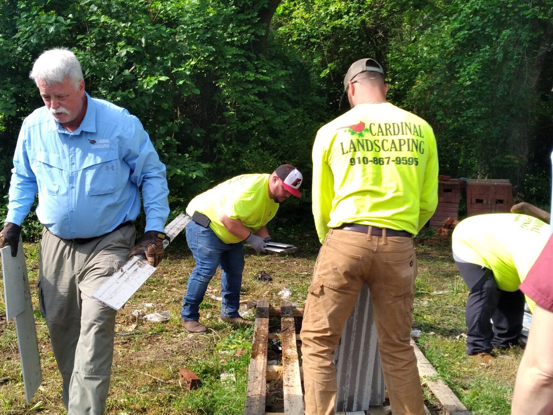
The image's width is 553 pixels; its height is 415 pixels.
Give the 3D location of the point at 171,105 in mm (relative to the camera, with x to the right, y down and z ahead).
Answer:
(-1478, -1437, 9464)

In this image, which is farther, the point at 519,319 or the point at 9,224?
the point at 519,319

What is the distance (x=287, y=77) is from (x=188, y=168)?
3.68 metres

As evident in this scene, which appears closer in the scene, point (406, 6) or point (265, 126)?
point (265, 126)

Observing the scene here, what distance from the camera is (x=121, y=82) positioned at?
348 inches

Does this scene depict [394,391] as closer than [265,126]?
Yes

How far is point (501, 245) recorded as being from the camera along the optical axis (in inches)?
197

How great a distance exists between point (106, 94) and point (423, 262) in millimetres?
4701

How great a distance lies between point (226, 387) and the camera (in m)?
4.58

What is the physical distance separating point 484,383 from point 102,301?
2819 millimetres

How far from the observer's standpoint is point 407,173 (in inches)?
134

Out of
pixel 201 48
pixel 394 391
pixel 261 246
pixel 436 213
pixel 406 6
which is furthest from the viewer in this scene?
pixel 406 6

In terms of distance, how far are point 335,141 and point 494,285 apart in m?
2.40

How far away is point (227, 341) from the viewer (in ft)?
18.3

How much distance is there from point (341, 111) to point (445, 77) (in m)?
2.35

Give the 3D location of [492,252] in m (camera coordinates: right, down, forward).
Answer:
(1.57, 0.33, 5.07)

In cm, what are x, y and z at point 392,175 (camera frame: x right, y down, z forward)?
(57, -16, 339)

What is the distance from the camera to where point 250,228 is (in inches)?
224

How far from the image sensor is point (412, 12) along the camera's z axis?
1502 centimetres

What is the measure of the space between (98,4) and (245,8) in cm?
270

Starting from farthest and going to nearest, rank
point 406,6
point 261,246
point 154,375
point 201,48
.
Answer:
point 406,6, point 201,48, point 261,246, point 154,375

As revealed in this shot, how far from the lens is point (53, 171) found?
3.58 metres

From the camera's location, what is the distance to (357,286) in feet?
11.2
